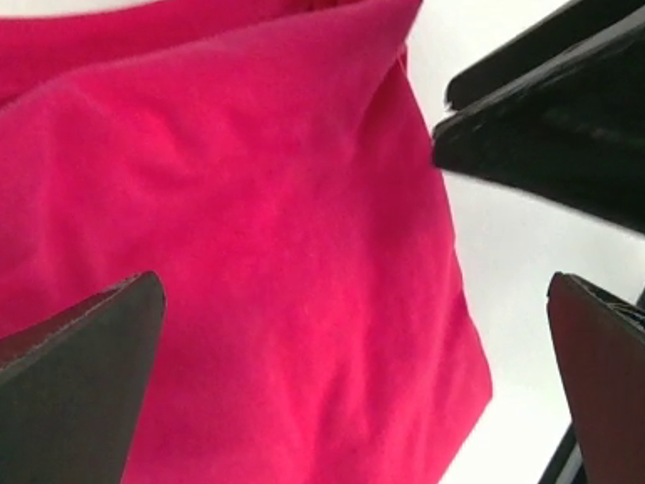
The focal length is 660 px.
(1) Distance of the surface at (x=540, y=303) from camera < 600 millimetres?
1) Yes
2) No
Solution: 1) Yes
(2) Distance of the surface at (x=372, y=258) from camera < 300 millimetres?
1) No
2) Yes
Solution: 2) Yes
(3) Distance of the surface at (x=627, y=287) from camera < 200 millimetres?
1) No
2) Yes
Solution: 1) No
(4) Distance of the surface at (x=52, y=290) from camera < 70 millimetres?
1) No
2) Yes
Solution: 1) No
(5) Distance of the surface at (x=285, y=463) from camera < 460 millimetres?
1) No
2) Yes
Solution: 2) Yes
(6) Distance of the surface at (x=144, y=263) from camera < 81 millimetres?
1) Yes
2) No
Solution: 2) No
